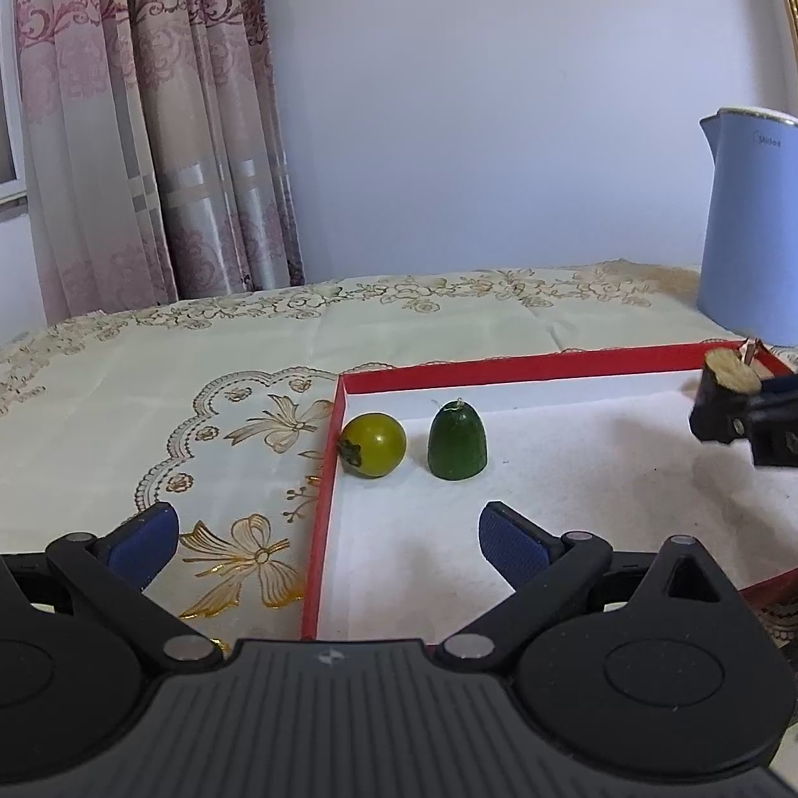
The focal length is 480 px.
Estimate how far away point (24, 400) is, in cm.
41.4
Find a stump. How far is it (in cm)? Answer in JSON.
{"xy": [731, 376], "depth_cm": 16.7}
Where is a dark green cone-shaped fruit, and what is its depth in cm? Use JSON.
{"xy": [457, 440], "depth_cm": 23.6}
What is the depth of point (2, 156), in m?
0.712
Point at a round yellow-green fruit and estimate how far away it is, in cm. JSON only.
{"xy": [374, 445], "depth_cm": 24.5}
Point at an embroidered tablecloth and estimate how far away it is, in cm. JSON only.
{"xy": [78, 402], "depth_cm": 39.5}
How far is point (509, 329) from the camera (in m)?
0.410
